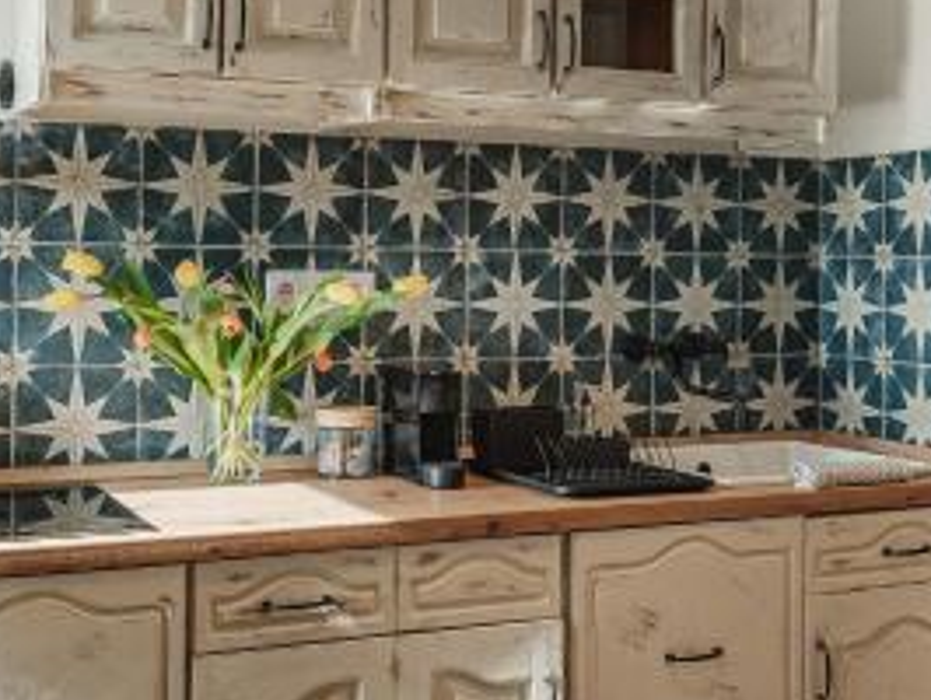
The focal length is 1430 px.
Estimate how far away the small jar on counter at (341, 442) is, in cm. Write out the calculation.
Endpoints: (346, 404), (346, 478)
Actual size ≈ 13.9 cm
Apparent size = 478 - 404 = 74 px
Depth = focal length · actual size / apparent size = 1430 · 13.9 / 74 = 268.6 cm
